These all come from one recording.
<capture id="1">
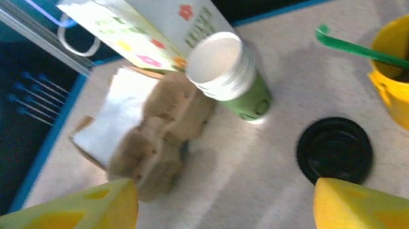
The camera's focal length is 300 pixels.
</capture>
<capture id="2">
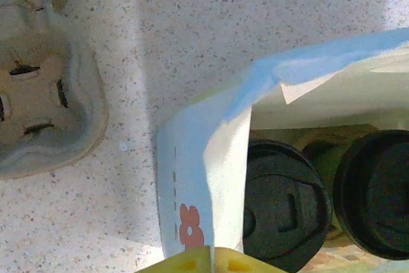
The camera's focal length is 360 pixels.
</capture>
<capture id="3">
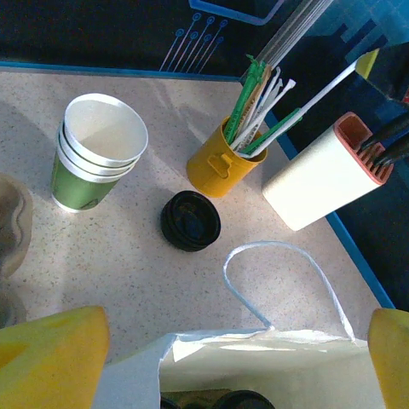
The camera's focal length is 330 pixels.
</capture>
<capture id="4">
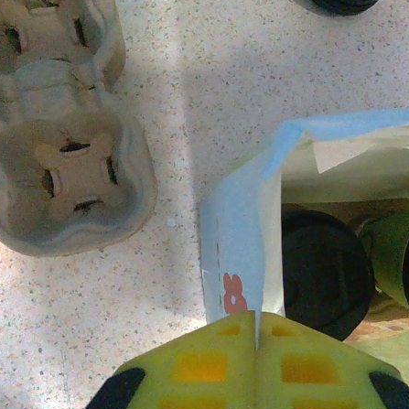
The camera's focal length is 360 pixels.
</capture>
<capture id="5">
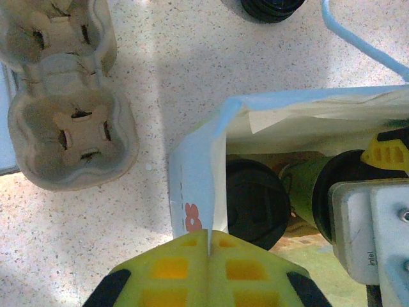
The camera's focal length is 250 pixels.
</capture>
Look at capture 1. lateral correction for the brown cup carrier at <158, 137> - left
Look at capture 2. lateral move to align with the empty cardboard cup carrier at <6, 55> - left: 144 mm
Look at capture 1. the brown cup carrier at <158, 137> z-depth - 480 mm
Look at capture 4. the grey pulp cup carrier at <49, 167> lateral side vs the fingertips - left
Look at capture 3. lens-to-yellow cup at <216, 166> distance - 530 mm
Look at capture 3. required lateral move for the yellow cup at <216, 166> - left
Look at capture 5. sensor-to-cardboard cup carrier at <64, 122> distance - 263 mm
